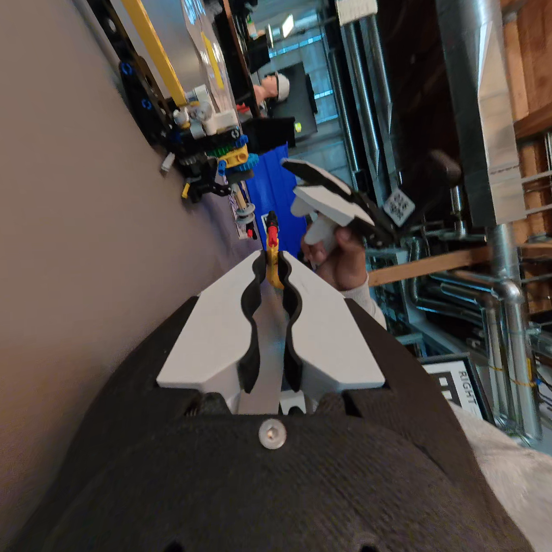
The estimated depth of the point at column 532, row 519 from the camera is 0.2 m.
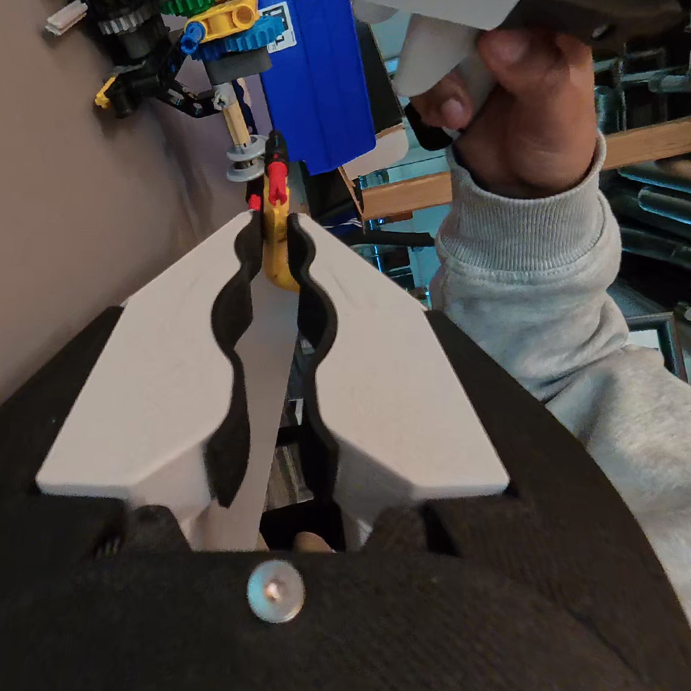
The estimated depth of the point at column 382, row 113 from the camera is 0.5 m.
